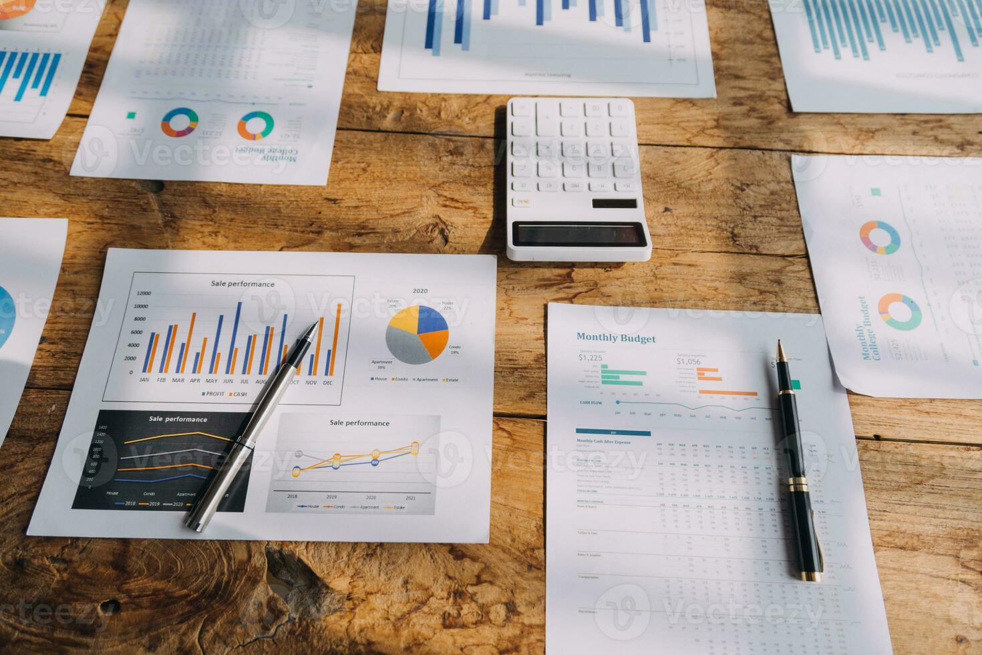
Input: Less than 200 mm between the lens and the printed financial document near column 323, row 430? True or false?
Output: false
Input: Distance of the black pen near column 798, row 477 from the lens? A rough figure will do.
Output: roughly 423 mm
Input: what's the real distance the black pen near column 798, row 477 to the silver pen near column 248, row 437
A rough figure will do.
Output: roughly 334 mm
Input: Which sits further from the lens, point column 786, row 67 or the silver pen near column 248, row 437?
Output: point column 786, row 67
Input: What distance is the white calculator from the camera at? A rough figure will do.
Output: roughly 494 mm
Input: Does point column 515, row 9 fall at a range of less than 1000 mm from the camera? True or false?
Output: true
